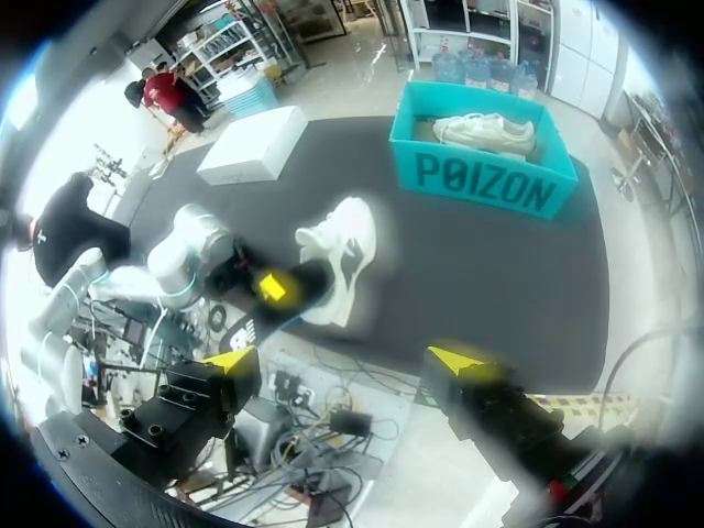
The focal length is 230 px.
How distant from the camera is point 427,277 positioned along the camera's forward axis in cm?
44.8

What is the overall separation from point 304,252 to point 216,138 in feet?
11.180

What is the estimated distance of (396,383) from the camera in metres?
0.978

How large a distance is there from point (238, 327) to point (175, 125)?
206.66 inches

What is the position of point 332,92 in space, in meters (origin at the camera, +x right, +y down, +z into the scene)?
(-0.140, -2.010, 2.136)

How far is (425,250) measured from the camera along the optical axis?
18.40 inches

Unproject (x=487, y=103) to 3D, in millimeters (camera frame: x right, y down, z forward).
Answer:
(385, -439, 420)

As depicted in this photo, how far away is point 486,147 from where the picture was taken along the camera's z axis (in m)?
0.454

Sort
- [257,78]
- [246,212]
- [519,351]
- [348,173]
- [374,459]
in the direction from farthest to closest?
1. [257,78]
2. [374,459]
3. [246,212]
4. [348,173]
5. [519,351]

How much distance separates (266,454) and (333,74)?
3.870m

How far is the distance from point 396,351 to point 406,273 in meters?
0.158

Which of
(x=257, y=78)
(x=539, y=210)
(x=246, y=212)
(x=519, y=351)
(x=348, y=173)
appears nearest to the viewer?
(x=519, y=351)

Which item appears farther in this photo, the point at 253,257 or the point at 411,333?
the point at 253,257

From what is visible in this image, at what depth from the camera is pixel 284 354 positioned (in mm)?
1180

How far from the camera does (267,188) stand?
681mm

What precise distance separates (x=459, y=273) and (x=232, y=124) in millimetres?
1013

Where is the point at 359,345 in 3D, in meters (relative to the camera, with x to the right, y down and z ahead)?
(0.028, 0.157, 0.445)

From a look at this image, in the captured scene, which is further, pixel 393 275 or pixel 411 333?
pixel 393 275

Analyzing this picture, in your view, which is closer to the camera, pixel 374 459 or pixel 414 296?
pixel 414 296

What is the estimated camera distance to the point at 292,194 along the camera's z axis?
0.637 m

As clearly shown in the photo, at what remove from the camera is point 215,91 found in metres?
3.281

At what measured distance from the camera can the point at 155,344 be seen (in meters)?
1.399

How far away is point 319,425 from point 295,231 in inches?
37.92
